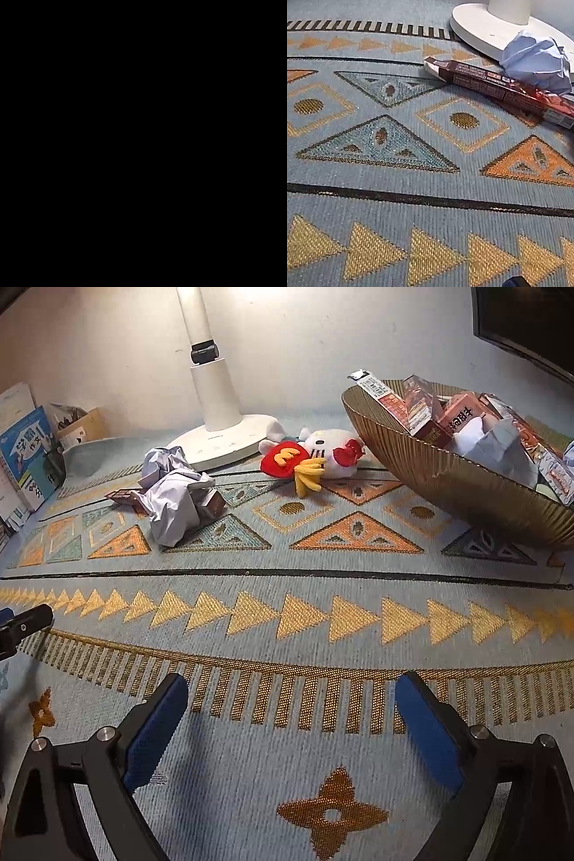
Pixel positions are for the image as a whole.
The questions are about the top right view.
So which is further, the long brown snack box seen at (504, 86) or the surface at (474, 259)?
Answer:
The long brown snack box seen at (504, 86)
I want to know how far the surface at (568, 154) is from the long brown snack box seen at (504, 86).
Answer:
0.065 m
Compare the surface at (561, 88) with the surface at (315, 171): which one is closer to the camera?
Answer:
The surface at (315, 171)
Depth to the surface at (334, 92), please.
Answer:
0.193 m
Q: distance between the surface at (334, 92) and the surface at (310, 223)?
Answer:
0.101 m
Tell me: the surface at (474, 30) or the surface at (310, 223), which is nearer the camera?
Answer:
The surface at (310, 223)
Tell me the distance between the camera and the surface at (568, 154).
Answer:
0.193 m
